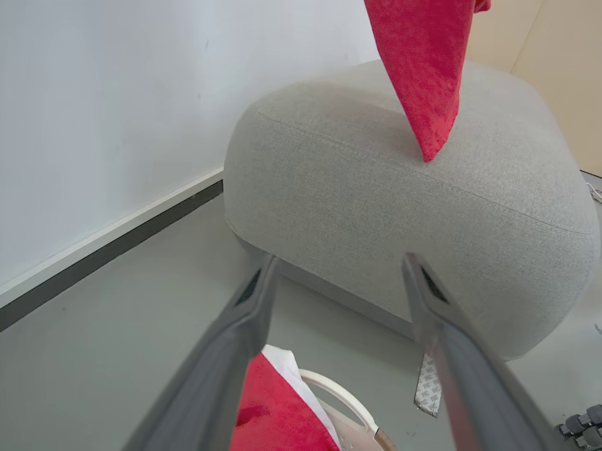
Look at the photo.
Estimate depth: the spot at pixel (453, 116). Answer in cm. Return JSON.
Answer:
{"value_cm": 36.7}
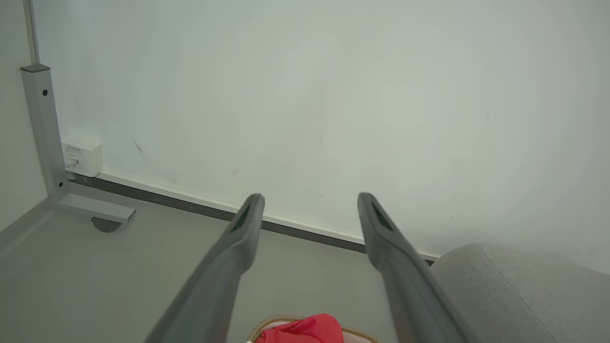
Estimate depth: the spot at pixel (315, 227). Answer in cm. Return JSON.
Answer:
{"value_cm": 82.4}
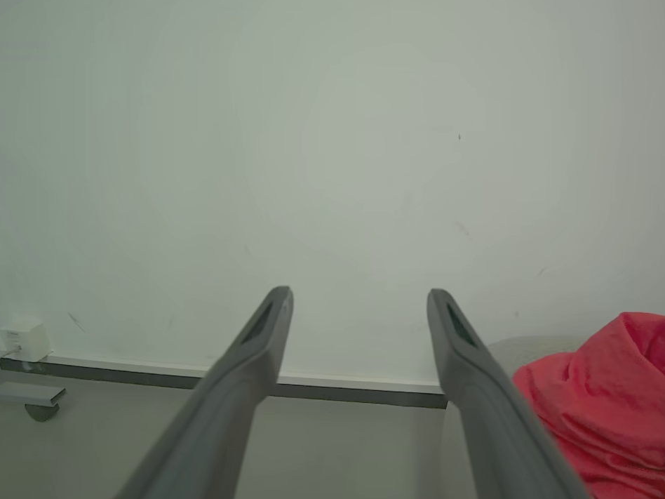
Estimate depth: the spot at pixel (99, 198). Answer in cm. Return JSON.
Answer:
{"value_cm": 76.6}
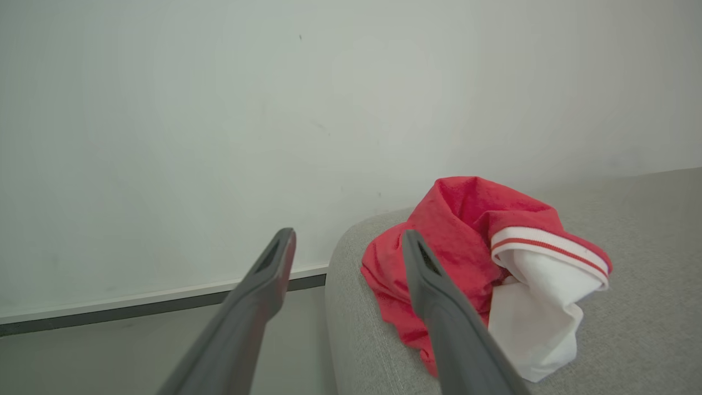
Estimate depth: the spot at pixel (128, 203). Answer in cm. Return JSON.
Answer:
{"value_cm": 57.0}
